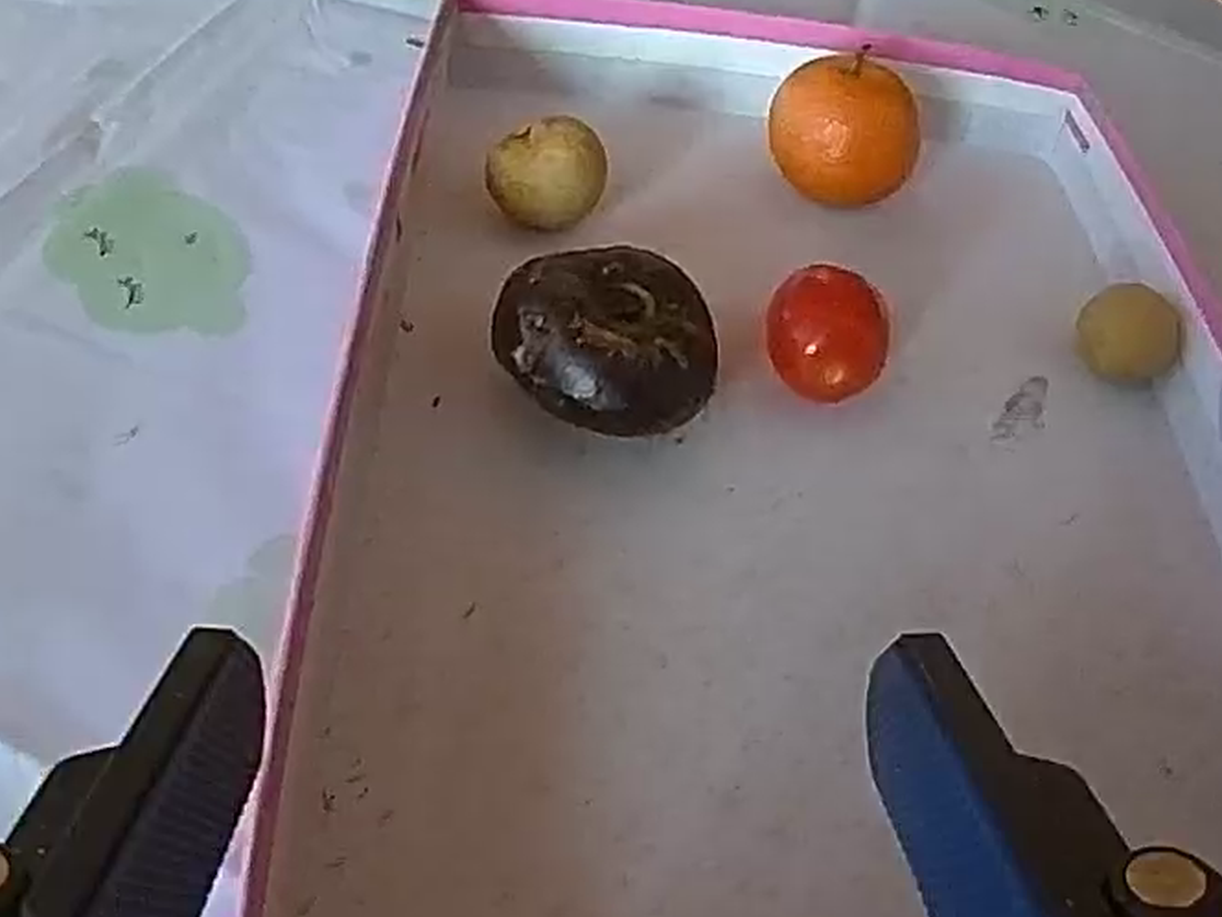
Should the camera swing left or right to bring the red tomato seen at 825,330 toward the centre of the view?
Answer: right
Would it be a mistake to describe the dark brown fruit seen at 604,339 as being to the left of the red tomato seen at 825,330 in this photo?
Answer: no
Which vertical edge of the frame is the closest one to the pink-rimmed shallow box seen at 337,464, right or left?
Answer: left
